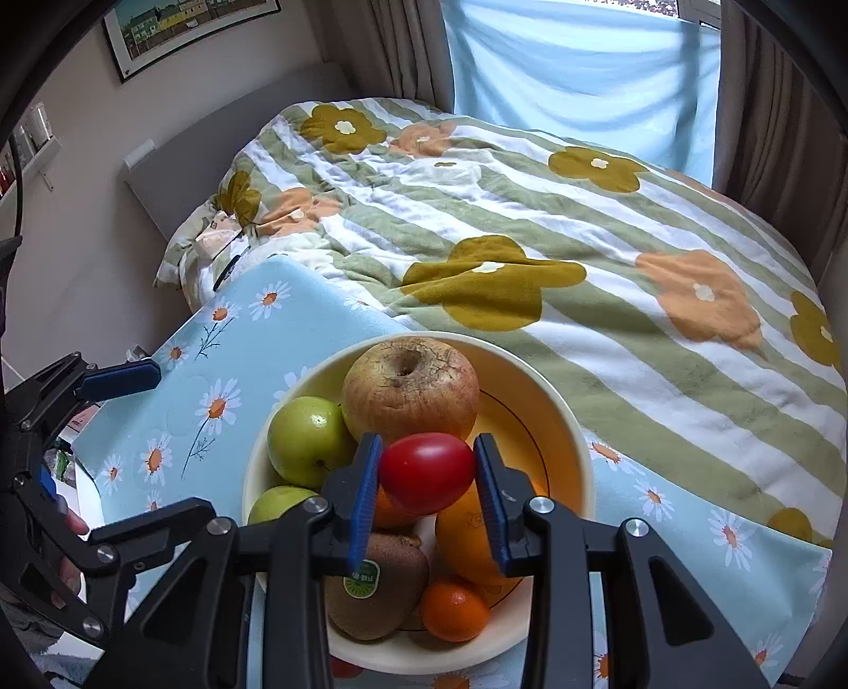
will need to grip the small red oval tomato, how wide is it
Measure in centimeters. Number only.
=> 3.3
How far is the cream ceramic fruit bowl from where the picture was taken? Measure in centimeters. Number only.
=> 15.2
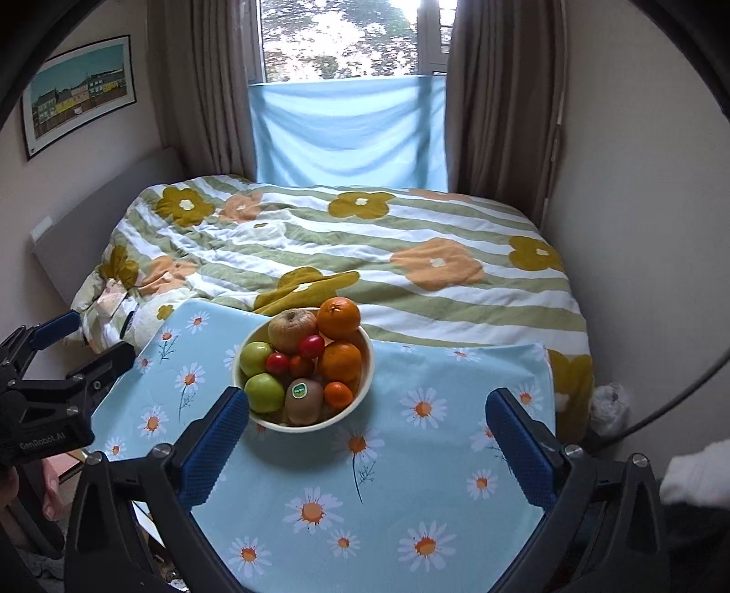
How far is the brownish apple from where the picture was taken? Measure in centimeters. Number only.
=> 35.9
